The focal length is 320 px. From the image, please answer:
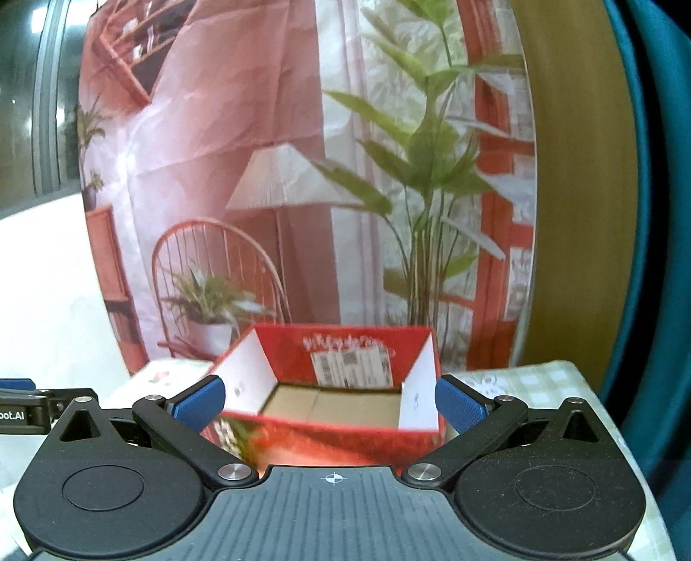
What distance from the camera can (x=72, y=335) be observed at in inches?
35.87

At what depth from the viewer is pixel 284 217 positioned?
604 mm

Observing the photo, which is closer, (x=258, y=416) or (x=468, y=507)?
(x=468, y=507)

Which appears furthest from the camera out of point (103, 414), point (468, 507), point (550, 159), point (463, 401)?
point (550, 159)

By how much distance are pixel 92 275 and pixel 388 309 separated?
1050 millimetres

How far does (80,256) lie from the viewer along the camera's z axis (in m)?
0.907

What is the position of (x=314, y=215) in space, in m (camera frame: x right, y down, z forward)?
(-0.031, -0.161, 0.594)

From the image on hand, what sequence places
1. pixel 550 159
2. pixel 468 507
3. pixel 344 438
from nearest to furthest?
pixel 468 507 → pixel 344 438 → pixel 550 159

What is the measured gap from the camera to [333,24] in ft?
1.445

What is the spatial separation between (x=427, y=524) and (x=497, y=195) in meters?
0.581

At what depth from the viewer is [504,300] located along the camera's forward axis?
0.553 metres

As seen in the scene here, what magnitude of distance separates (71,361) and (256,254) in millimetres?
931

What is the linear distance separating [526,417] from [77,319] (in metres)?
1.311

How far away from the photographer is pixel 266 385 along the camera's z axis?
538mm

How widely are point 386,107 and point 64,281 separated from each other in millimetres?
1165

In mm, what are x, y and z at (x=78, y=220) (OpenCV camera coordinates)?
(-921, -295, 881)

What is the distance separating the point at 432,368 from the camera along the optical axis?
39.2 cm

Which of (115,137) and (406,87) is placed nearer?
(406,87)

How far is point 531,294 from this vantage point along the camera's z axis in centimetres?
54.0

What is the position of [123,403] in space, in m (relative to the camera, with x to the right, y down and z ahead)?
(-0.423, 0.208, 0.534)

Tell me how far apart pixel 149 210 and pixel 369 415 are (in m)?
0.699

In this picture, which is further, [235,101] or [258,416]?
[235,101]

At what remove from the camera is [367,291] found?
64.7cm
